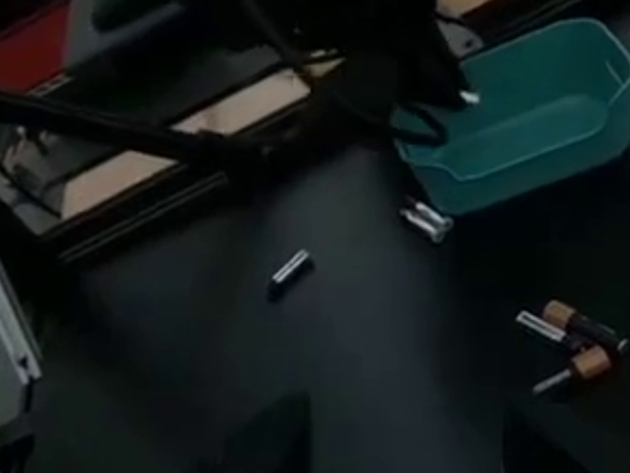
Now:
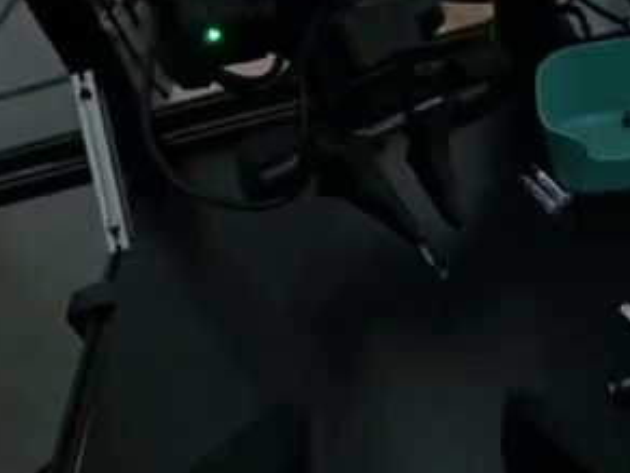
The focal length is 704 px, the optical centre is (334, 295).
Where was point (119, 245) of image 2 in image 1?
[31, 374]
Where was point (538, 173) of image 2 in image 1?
[417, 205]
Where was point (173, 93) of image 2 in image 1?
[66, 209]
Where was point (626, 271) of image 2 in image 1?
[516, 278]
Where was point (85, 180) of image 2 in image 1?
out of view
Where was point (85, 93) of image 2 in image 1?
out of view
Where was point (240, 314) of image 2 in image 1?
[157, 414]
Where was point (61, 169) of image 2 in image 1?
out of view
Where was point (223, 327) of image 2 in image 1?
[143, 431]
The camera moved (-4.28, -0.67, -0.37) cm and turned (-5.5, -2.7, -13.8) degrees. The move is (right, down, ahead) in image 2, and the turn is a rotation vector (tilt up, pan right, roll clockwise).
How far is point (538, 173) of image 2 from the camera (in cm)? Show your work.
Match in image 1: (417, 205)
Lens distortion: small
With the camera's turn undone = (417, 205) rotated by (5.5, 2.7, 13.8) degrees = (480, 162)
Shift in x = 480 - 538 = -58 px
Pixels from centre = 480 - 334 = 146 px
Depth = (focal length * move right - pixels from centre * move ahead) / shift = (704 * (-4.28) - 146 * (-0.37)) / (-58) = (-3013.12 - (-54.02)) / (-58) = -2959.1 / (-58) = 51.0 cm
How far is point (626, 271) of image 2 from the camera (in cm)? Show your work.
Match in image 1: (516, 278)
Lens distortion: small
With the camera's turn undone = (516, 278) rotated by (5.5, 2.7, 13.8) degrees = (559, 259)
Shift in x = 559 - 626 = -67 px
Pixels from centre = 559 - 334 = 225 px
Depth = (focal length * move right - pixels from centre * move ahead) / shift = (704 * (-4.28) - 225 * (-0.37)) / (-67) = (-3013.12 - (-83.25)) / (-67) = -2929.87 / (-67) = 43.7 cm
